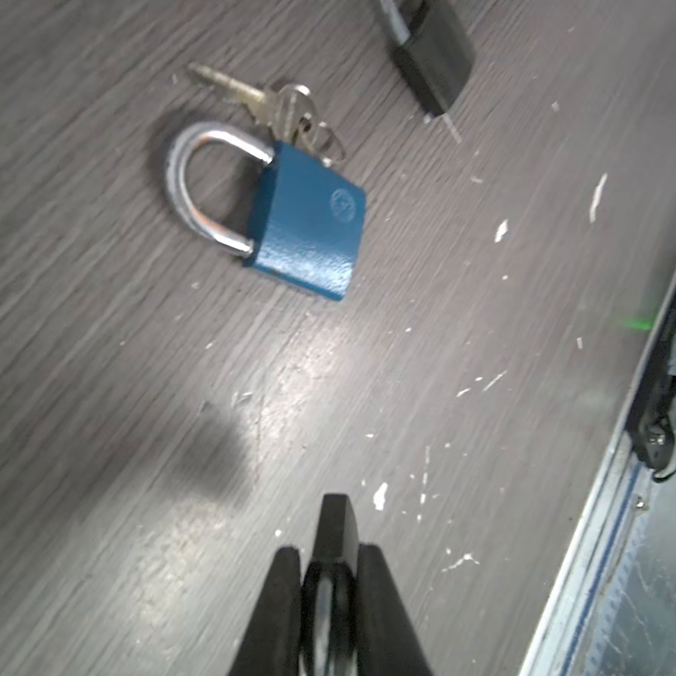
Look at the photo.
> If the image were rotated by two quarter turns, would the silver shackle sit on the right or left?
right
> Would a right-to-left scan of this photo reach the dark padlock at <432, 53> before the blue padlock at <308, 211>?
yes
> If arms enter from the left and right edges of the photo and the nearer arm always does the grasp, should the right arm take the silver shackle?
no
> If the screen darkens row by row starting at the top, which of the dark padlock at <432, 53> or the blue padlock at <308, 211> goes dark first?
the dark padlock
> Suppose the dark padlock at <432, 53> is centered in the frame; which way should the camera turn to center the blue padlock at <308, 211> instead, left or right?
left
